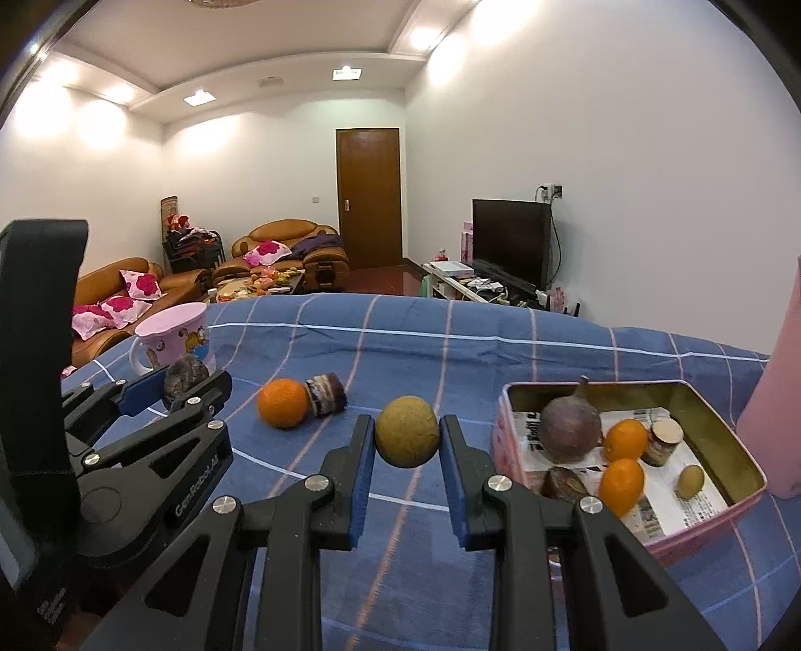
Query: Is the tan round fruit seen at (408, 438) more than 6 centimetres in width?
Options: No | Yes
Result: No
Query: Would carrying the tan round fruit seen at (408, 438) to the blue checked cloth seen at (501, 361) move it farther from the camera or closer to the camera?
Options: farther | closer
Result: farther
